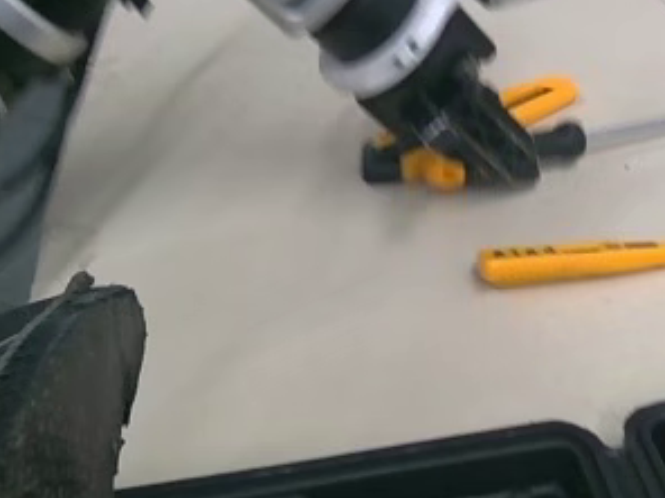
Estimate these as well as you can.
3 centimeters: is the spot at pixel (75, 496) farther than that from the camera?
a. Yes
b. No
a. Yes
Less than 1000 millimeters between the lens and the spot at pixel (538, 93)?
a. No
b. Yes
b. Yes
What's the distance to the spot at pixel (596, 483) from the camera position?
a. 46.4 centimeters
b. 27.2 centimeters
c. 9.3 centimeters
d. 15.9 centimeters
b. 27.2 centimeters
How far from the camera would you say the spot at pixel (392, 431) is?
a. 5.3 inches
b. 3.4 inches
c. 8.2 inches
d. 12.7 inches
d. 12.7 inches
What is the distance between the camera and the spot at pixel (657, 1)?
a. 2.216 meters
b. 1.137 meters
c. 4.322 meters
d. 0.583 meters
d. 0.583 meters
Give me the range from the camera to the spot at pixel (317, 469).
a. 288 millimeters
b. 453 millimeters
a. 288 millimeters
